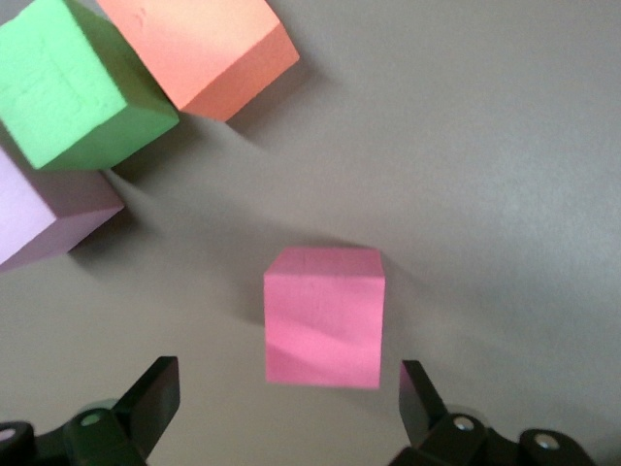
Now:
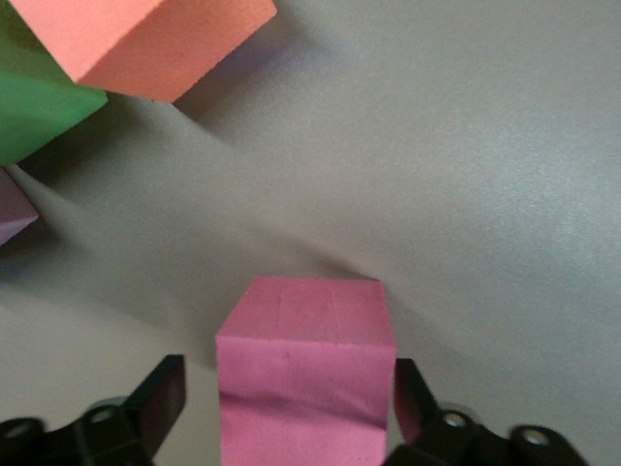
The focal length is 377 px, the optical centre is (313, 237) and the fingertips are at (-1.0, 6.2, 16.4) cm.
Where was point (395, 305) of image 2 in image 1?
[391, 267]
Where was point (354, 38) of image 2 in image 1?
[353, 74]
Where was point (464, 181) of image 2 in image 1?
[436, 172]
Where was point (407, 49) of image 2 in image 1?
[391, 80]
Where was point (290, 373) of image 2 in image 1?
[314, 298]
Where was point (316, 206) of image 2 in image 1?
[329, 193]
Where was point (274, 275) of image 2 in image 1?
[299, 246]
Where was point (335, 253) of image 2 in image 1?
[343, 230]
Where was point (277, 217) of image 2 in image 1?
[301, 203]
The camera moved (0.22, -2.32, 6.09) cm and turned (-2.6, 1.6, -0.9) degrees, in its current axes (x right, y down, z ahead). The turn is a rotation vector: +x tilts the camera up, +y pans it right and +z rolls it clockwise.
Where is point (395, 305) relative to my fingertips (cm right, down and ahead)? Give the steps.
Same point in image 1: (391, 267)
Lens distortion: small
Without the rotation = (391, 267) rotated by (2.6, -1.6, 0.9) degrees = (380, 251)
Parallax in y = 251 - 305 = -54 px
Pixels from centre = 251 - 237 = 14 px
Depth = (focal length * move down - pixels from centre * move ahead) / parallax = (377 * (-2.32) - 14 * 6.09) / (-54) = (-874.64 - 85.26) / (-54) = -959.9 / (-54) = 17.8 cm
Right of the camera = (x - centre x) * depth / focal length = (395 - 313) * 17.8 / 377 = 3.9 cm
Down from the camera = (y - centre y) * depth / focal length = (305 - 237) * 17.8 / 377 = 3.2 cm
From the fingertips = (right, down, depth) - fingertips = (3.9, 3.2, 17.8) - (-1.0, 6.2, 16.4) = (4.9, -3.0, 1.4) cm
Would the fingertips close on that exact spot? no
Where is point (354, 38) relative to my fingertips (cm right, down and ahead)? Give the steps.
Same point in image 1: (353, 74)
Lens distortion: small
Without the rotation = (353, 74) rotated by (2.6, -1.6, 0.9) degrees = (346, 54)
Parallax in y = 54 - 38 = 16 px
Pixels from centre = 54 - 237 = -183 px
Depth = (focal length * move down - pixels from centre * move ahead) / parallax = (377 * (-2.32) - (-183) * 6.09) / 16 = (-874.64 - (-1114.47)) / 16 = 239.83 / 16 = 15.0 cm
Right of the camera = (x - centre x) * depth / focal length = (354 - 313) * 15.0 / 377 = 1.6 cm
Down from the camera = (y - centre y) * depth / focal length = (38 - 237) * 15.0 / 377 = -7.9 cm
From the fingertips = (right, down, depth) - fingertips = (1.6, -7.9, 15.0) - (-1.0, 6.2, 16.4) = (2.6, -14.1, -1.4) cm
Would the fingertips close on that exact spot? no
